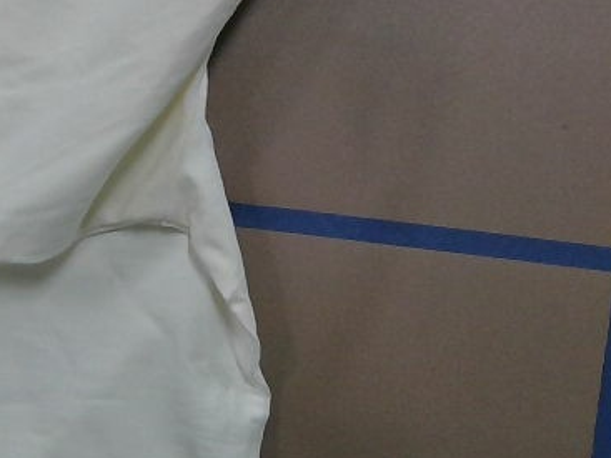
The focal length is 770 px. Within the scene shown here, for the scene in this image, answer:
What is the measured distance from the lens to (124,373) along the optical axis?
0.320m

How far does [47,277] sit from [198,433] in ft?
0.295

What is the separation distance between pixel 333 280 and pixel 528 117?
0.105 m

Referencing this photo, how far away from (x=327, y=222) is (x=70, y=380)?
124mm

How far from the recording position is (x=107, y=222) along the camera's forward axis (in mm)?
318

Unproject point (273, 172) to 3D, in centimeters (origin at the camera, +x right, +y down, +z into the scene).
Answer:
(-1.3, -2.3, 31.8)

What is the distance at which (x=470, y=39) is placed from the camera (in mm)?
314

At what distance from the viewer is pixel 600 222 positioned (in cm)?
31.7

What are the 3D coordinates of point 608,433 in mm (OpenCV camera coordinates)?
(125, 85, 322)

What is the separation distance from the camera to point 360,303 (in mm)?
320

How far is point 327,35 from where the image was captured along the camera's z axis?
1.033 ft

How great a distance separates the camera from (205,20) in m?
0.303

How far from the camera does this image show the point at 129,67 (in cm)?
31.1

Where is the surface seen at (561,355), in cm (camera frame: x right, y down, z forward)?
(10.6, 5.2, 32.0)

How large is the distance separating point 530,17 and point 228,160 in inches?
5.40

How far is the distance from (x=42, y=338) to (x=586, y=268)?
226 mm

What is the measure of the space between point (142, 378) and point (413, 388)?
112 millimetres

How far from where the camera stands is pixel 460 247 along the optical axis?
1.044 feet
